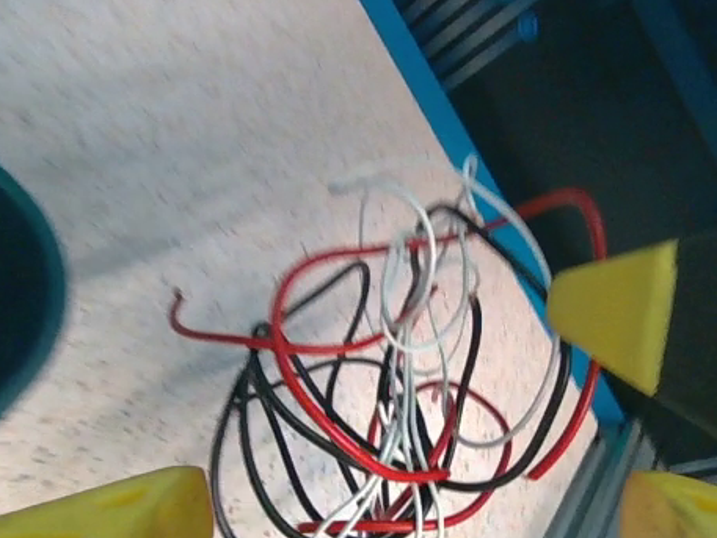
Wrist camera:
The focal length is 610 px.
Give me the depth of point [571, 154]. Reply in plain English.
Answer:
Looks like 522 mm.
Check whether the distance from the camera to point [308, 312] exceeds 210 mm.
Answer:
Yes.
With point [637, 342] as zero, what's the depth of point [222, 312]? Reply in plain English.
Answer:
176 mm farther.
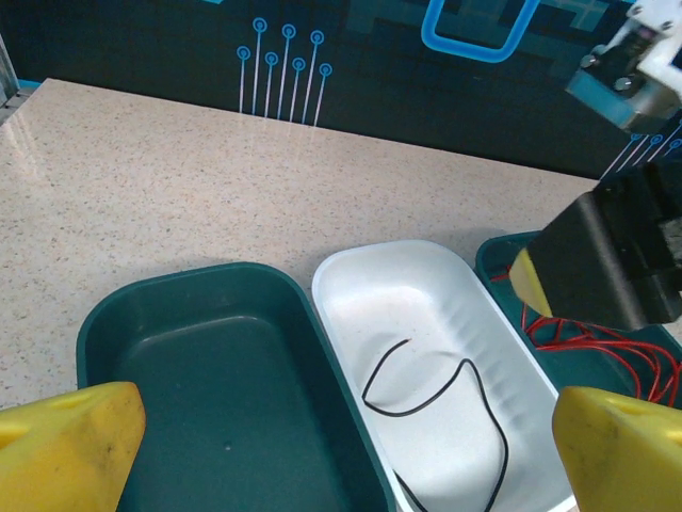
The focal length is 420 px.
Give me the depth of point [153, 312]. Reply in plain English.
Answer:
Looks like 333 mm.
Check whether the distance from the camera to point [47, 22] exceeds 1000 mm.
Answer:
No.
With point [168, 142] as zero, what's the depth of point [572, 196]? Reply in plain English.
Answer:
122 mm farther.
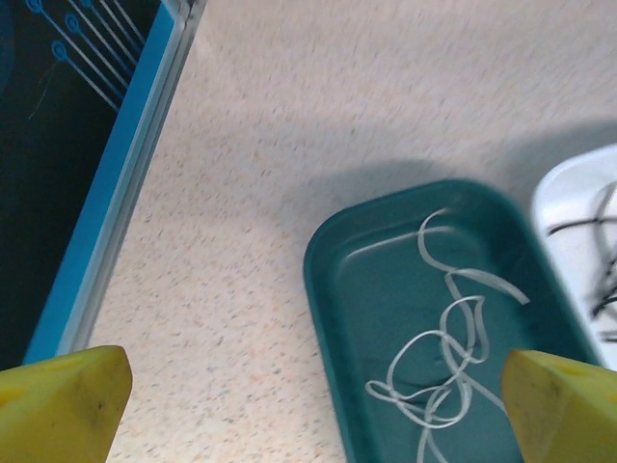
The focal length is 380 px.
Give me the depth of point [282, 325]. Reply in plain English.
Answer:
Looks like 329 mm.
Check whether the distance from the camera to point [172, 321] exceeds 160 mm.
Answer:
Yes.
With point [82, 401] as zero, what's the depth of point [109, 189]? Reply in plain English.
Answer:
355 mm farther.
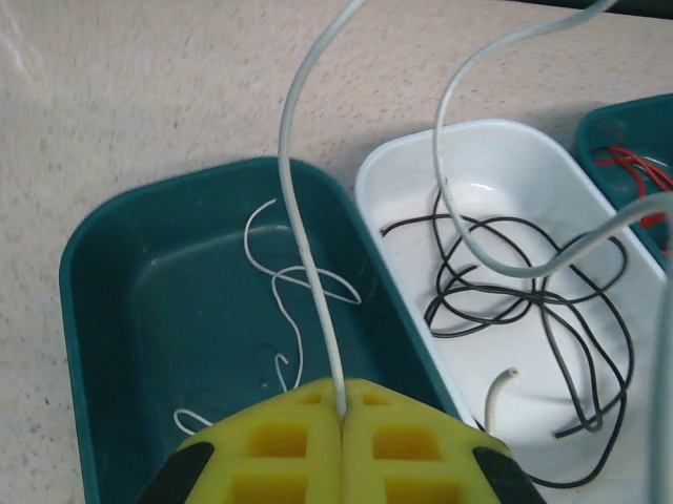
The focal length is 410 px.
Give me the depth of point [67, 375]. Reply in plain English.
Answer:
Looks like 248 mm.
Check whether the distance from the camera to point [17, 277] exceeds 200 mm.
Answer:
Yes.
